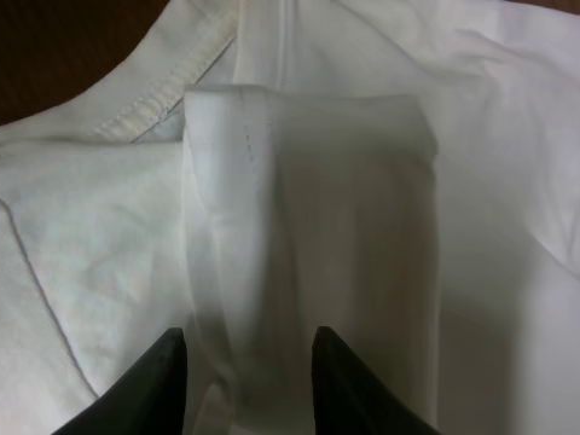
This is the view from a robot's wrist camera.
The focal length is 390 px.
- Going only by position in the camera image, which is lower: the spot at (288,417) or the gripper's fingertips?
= the spot at (288,417)
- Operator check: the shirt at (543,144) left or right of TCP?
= right
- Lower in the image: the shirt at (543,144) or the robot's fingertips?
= the robot's fingertips
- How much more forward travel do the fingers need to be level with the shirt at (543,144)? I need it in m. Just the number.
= 0.085
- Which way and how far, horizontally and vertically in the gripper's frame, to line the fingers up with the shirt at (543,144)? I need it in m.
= right 0.119, up 0.032
